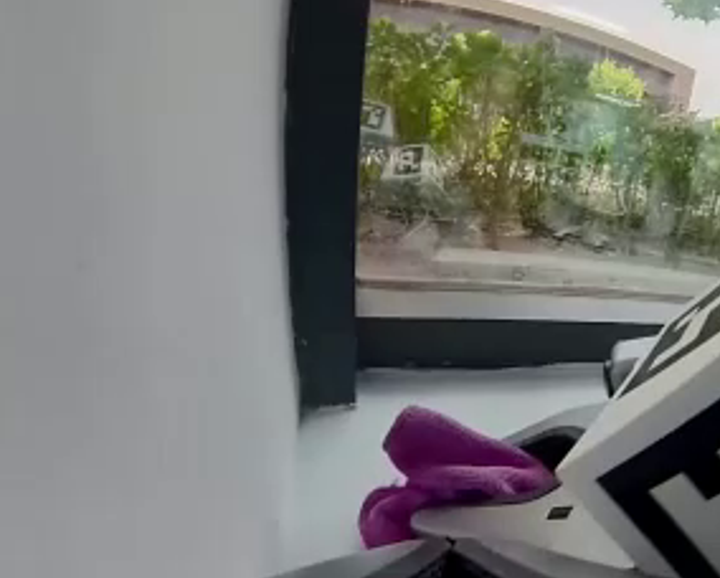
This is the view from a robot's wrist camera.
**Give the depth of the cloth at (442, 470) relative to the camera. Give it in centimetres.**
15.8 centimeters

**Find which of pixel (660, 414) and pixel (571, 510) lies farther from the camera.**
pixel (571, 510)

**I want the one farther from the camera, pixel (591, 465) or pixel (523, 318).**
pixel (523, 318)

